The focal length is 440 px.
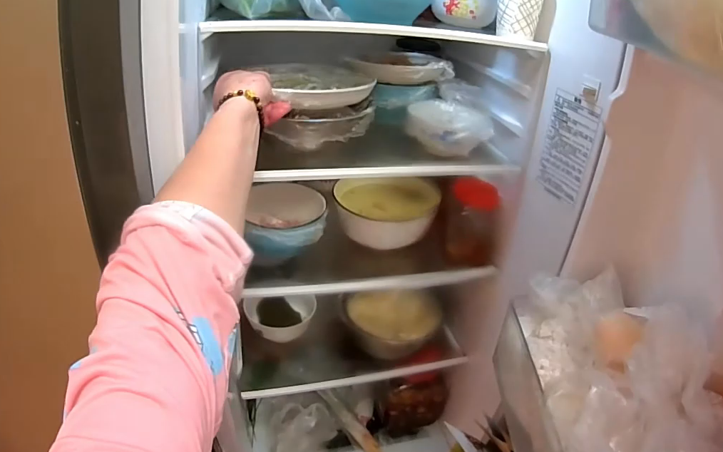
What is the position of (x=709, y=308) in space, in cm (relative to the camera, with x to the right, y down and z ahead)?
(28.5, 7.3, 27.5)

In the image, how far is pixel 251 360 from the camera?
1043 millimetres

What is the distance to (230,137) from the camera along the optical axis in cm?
37.3

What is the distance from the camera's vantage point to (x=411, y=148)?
0.783 m

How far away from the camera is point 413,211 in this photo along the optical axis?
71.1cm

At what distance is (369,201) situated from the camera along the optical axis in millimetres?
736

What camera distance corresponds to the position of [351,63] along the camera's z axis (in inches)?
24.60

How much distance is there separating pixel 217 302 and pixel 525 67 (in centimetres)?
50.9

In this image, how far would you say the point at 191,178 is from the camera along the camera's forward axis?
33.5 centimetres

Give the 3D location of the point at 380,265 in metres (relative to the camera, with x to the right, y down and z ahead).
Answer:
(0.042, 0.090, 0.997)

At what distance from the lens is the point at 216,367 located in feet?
0.899

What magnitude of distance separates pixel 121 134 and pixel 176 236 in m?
0.101

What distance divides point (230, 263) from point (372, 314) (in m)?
0.634

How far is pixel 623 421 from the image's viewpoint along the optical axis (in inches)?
10.06

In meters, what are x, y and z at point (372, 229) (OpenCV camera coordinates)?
(0.017, 0.005, 0.684)
